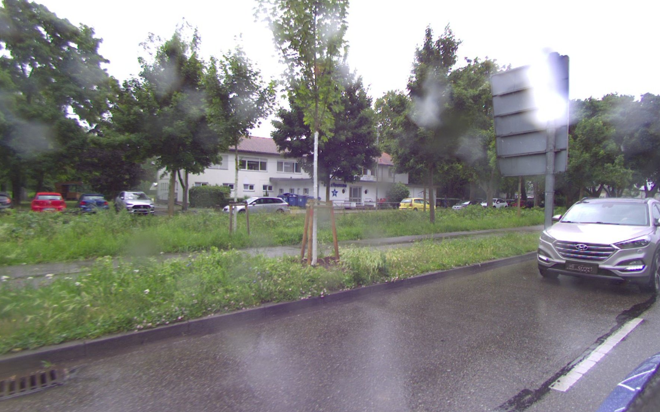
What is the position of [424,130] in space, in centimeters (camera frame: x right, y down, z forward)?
(368, -284, 1450)

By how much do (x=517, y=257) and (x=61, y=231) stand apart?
11639 mm

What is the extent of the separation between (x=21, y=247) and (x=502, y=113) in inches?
658

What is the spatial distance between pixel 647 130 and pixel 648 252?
4366 centimetres

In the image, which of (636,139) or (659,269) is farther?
(636,139)

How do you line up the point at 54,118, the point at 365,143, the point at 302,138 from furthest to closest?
1. the point at 54,118
2. the point at 365,143
3. the point at 302,138

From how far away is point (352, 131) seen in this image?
21.6 meters

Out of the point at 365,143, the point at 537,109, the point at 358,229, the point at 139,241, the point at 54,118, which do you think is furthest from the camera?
the point at 54,118

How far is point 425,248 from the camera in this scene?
371 inches

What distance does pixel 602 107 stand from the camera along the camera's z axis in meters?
44.4

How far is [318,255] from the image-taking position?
7.82 metres

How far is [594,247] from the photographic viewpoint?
659 centimetres

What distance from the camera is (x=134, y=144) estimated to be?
16.4m

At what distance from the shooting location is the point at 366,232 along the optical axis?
1412 centimetres

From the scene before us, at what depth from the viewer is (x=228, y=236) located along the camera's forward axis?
11.1 metres

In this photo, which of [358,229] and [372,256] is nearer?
[372,256]

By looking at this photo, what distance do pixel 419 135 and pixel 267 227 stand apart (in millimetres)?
6947

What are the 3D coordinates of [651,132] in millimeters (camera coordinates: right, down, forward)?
(33391, -7397, 38536)

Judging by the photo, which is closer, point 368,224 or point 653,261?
point 653,261

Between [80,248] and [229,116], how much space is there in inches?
202

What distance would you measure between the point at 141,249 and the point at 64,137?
26.1m

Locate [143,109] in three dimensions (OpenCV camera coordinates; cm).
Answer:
(-824, -411, 1644)

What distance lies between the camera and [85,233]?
998 cm
